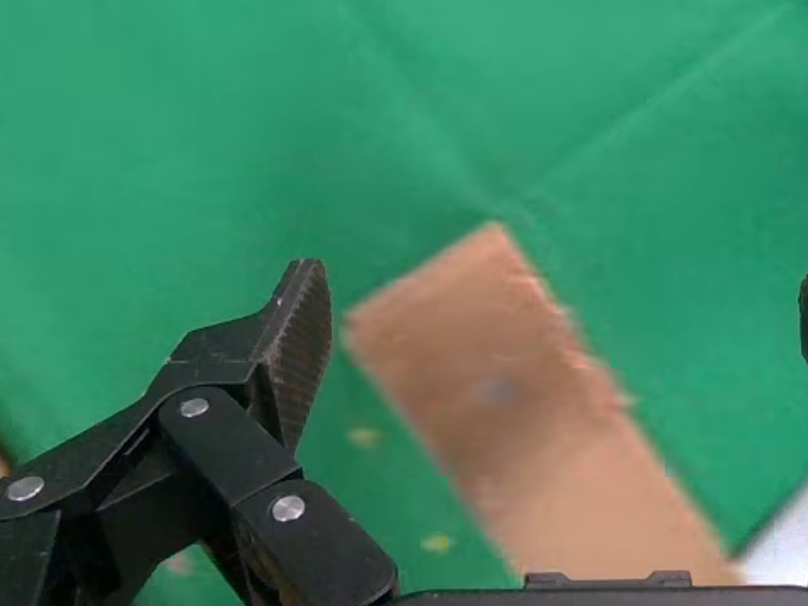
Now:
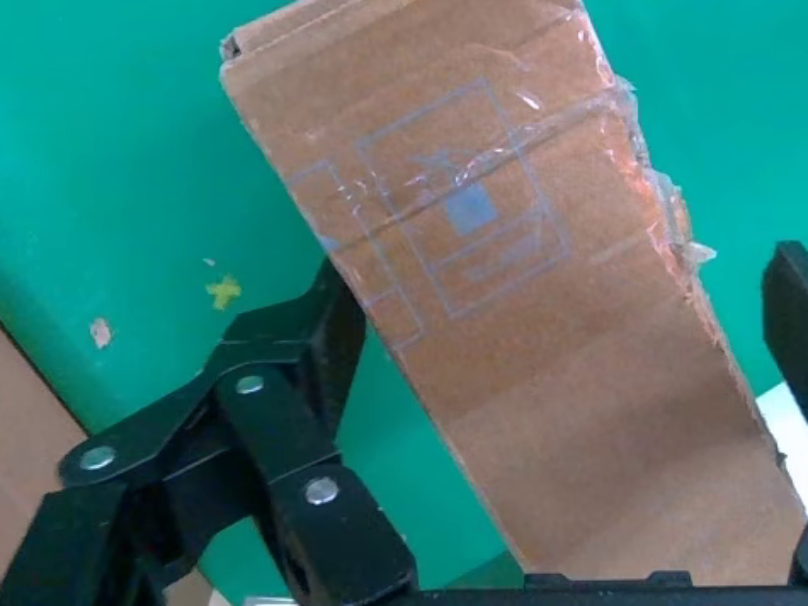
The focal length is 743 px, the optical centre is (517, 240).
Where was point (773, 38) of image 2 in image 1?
[687, 239]
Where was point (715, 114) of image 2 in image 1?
[654, 304]
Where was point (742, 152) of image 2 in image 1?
[682, 331]
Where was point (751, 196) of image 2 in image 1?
[696, 366]
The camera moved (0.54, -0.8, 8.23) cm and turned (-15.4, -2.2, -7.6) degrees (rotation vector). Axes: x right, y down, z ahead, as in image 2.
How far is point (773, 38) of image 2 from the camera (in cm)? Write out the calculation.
Same point in image 1: (687, 239)
Lens distortion: small
With the camera's turn undone = (687, 239) rotated by (15.4, 2.2, 7.6) degrees = (736, 60)
Parallax in x = 736 - 773 = -37 px
Pixels from centre = 736 - 517 = 219 px
Depth = (focal length · move right - pixels from centre · move ahead) / parallax = (743 · 0.54 - 219 · 8.23) / (-37) = (401.22 - 1802.37) / (-37) = -1401.15 / (-37) = 37.9 cm
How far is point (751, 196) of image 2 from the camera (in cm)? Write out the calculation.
Same point in image 1: (696, 366)
Lens distortion: small
With the camera's turn undone = (696, 366) rotated by (15.4, 2.2, 7.6) degrees = (719, 190)
Parallax in x = 719 - 751 = -32 px
Pixels from centre = 719 - 517 = 202 px
Depth = (focal length · move right - pixels from centre · move ahead) / parallax = (743 · 0.54 - 202 · 8.23) / (-32) = (401.22 - 1662.46) / (-32) = -1261.24 / (-32) = 39.4 cm
